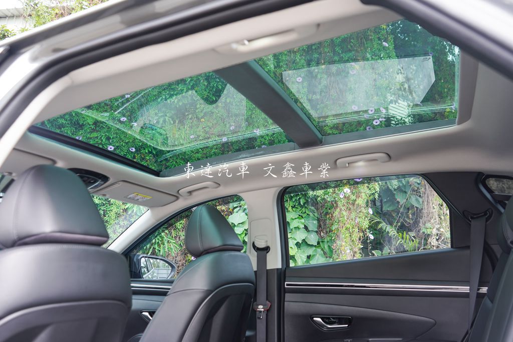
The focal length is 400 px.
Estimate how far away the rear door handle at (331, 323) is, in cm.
168.4
